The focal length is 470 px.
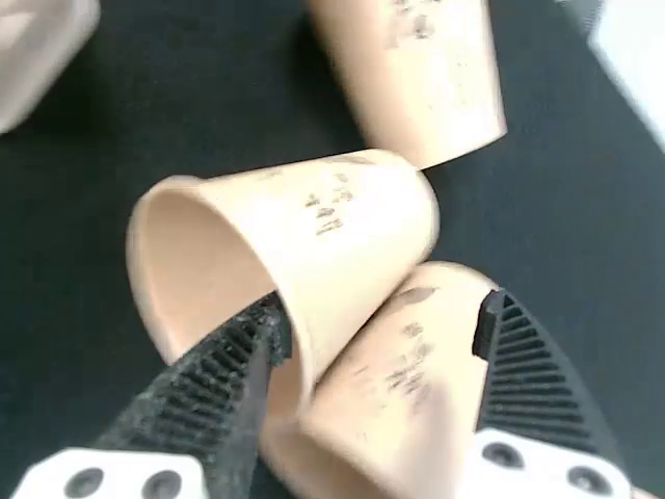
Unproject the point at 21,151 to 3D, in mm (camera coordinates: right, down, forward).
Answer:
(-100, -30, 155)

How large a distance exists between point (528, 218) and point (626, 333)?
0.347 ft

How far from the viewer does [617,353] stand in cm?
29.2

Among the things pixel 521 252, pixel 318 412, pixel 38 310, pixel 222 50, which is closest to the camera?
pixel 318 412

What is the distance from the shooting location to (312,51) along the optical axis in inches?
8.66

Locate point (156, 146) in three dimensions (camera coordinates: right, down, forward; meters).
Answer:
(-0.063, -0.036, 0.177)

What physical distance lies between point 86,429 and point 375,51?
0.164 meters

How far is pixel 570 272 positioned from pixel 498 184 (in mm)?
73

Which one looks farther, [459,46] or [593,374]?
[593,374]

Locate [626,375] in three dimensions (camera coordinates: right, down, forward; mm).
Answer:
(186, 82, 294)

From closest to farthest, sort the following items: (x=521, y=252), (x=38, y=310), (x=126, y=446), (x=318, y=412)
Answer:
(x=126, y=446), (x=318, y=412), (x=38, y=310), (x=521, y=252)

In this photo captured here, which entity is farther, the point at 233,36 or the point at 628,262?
the point at 628,262

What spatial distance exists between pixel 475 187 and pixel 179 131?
0.157 m

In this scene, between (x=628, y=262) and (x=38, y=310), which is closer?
(x=38, y=310)

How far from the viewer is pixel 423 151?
187 millimetres

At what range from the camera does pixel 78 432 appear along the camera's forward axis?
0.151 meters

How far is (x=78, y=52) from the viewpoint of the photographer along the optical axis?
0.555ft

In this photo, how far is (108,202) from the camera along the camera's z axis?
16.6 centimetres

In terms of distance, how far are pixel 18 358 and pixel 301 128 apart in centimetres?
13.6

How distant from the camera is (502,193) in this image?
26.6 cm

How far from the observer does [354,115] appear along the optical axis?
0.226 metres

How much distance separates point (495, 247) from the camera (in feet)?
0.839

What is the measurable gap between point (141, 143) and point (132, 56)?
34 millimetres
